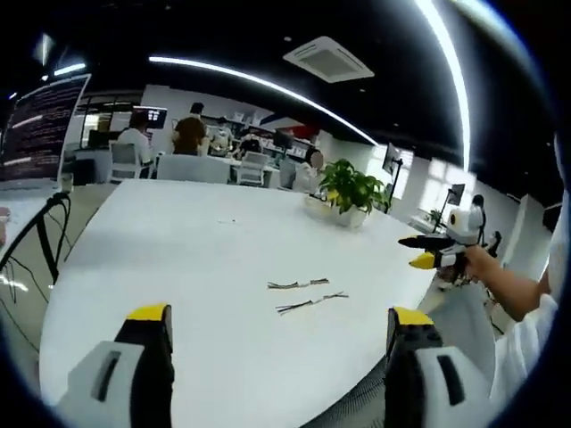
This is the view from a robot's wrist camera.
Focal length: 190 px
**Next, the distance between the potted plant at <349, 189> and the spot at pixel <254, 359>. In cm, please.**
81.3 cm

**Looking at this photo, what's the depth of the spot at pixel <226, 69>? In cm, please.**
272.1 cm

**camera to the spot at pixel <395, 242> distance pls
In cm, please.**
91.5 cm

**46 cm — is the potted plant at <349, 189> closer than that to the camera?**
no

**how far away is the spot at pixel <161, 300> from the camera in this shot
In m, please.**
0.243 m

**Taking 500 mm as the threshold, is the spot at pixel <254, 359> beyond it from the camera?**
no

